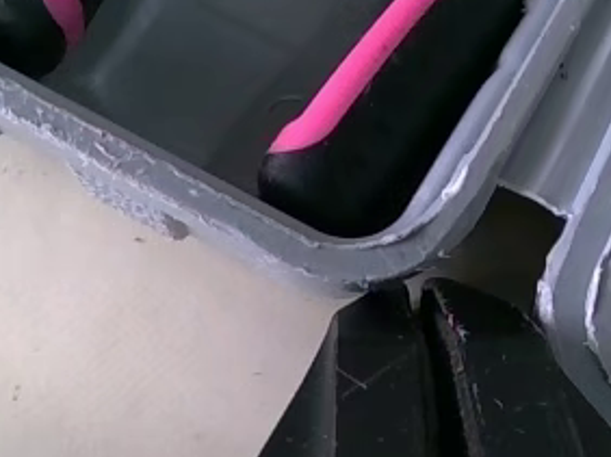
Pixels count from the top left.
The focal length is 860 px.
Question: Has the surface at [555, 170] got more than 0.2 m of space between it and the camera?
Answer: no

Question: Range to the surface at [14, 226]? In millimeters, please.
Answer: 129 mm

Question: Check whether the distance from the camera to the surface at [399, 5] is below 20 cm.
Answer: yes

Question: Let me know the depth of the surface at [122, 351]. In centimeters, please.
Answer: 12.5 cm

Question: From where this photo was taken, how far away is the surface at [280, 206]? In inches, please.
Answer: 3.7 in

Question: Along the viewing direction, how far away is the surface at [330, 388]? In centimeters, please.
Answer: 7.1 cm

